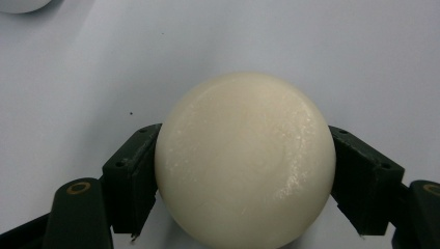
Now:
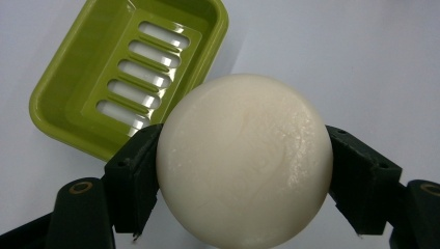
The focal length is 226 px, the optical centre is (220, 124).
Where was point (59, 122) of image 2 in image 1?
out of view
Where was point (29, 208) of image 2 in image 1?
out of view
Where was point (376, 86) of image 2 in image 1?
out of view
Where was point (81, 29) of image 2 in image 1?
out of view
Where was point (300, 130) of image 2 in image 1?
moved
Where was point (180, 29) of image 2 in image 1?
out of view
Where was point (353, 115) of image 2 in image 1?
out of view
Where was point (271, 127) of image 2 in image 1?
moved
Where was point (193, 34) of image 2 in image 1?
out of view
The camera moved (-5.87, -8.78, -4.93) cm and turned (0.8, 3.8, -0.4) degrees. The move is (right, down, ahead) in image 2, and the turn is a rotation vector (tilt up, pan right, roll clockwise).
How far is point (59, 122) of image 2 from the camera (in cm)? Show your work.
In image 1: out of view, so can't triangulate
Depth ≈ 14.9 cm
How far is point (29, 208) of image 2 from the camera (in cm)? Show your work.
In image 1: out of view, so can't triangulate
Depth ≈ 16.2 cm
